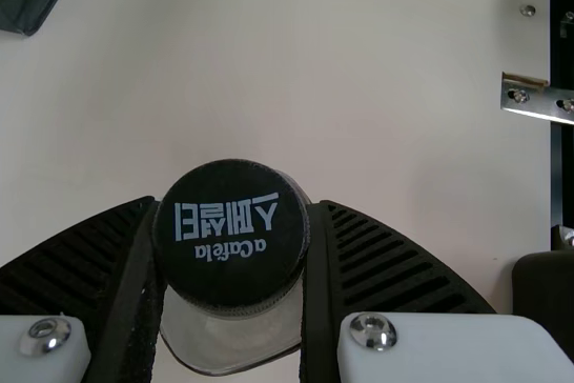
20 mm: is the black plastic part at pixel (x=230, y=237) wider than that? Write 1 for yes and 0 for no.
1
